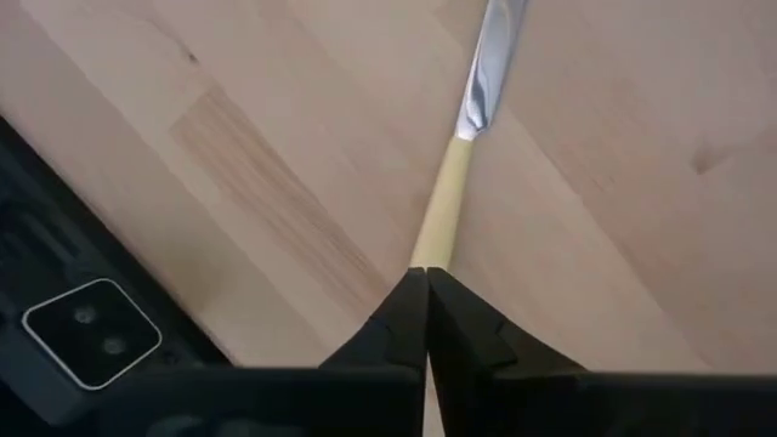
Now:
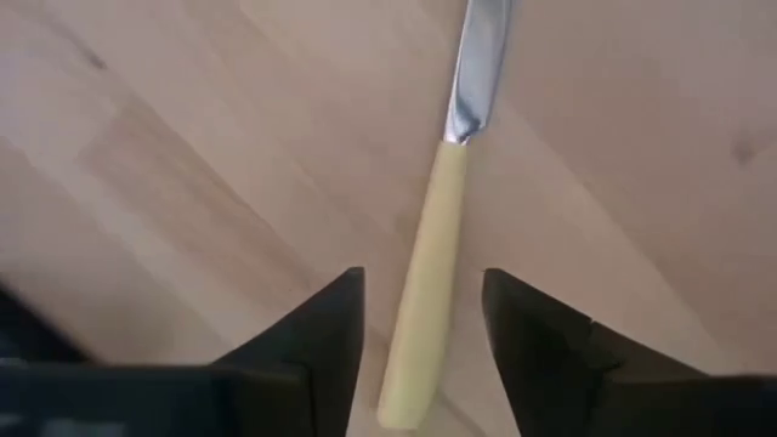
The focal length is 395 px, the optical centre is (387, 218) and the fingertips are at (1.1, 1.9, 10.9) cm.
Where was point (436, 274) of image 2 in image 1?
[441, 246]
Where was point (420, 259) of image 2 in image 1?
[426, 237]
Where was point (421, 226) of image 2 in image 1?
[429, 209]
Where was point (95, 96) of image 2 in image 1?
[186, 82]
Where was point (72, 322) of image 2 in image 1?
[154, 258]
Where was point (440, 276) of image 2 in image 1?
[444, 247]
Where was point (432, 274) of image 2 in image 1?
[438, 246]
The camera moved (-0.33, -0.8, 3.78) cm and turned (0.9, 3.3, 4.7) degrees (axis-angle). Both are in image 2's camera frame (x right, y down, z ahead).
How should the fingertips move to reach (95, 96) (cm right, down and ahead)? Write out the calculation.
In image 1: (186, 82)
Lens distortion: small
Without the rotation = (186, 82) rotated by (-0.9, -3.3, -4.7) degrees = (147, 103)
Shift in x = 147 - 95 = 52 px
Pixels from centre = 147 - 387 = -240 px
Depth = (focal length * move right - pixels from centre * move ahead) / shift = (395 * (-0.33) - (-240) * 3.78) / 52 = (-130.35 - (-907.2)) / 52 = 776.85 / 52 = 14.9 cm
Right of the camera: about -11.2 cm
Down from the camera: about -4.7 cm
From the fingertips = (right, down, depth) - fingertips = (-11.2, -4.7, 14.9) - (1.1, 1.9, 10.9) = (-12.3, -6.6, 4.0) cm
Between the fingers? no
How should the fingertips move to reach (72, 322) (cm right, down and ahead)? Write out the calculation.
In image 1: (154, 258)
Lens distortion: small
Without the rotation = (154, 258) rotated by (-0.9, -3.3, -4.7) degrees = (126, 287)
Shift in x = 126 - 72 = 54 px
Pixels from centre = 126 - 387 = -261 px
Depth = (focal length * move right - pixels from centre * move ahead) / shift = (395 * (-0.33) - (-261) * 3.78) / 54 = (-130.35 - (-986.58)) / 54 = 856.23 / 54 = 15.9 cm
Right of the camera: about -12.9 cm
Down from the camera: about 4.3 cm
From the fingertips = (right, down, depth) - fingertips = (-12.9, 4.3, 15.9) - (1.1, 1.9, 10.9) = (-14.0, 2.4, 5.0) cm
Between the fingers? no
